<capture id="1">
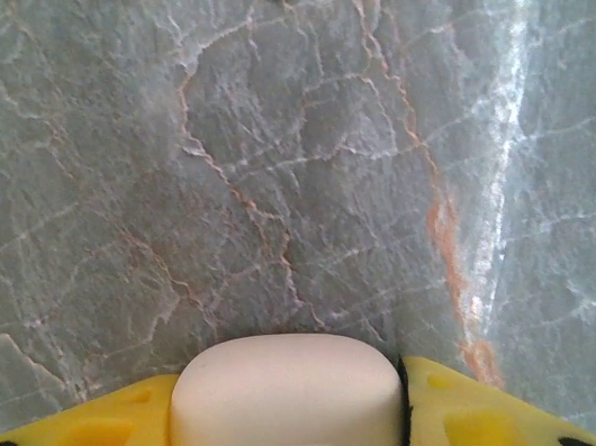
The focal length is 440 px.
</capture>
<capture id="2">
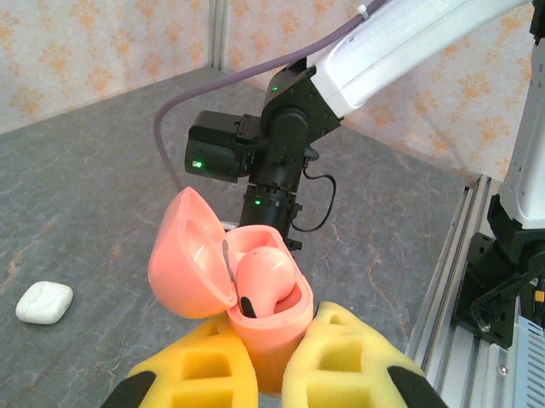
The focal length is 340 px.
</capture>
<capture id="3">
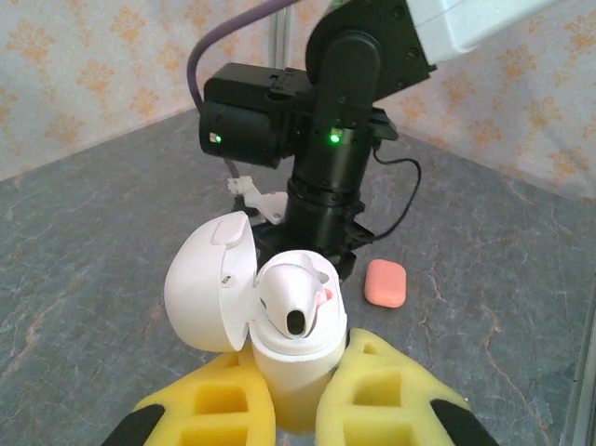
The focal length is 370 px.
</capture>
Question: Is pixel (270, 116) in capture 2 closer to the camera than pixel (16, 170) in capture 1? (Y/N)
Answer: N

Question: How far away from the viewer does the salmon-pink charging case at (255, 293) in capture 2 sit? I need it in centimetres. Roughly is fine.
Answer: 8

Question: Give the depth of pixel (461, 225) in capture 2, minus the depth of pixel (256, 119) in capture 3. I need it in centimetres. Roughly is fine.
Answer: 32

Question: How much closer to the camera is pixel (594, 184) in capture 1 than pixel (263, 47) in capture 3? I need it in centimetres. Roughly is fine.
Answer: 73

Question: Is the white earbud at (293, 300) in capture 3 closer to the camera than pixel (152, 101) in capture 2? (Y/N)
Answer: Y

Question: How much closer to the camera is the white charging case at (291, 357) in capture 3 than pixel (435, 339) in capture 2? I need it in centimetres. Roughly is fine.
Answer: 34

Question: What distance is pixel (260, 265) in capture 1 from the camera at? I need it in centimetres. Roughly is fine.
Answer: 9

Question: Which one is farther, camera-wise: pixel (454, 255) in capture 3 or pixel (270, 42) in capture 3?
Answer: pixel (270, 42) in capture 3

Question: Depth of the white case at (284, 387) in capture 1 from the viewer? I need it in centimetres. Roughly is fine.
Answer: 7

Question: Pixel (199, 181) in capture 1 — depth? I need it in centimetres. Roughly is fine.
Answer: 8

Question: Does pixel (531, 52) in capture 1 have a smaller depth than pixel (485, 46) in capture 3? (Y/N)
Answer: Y

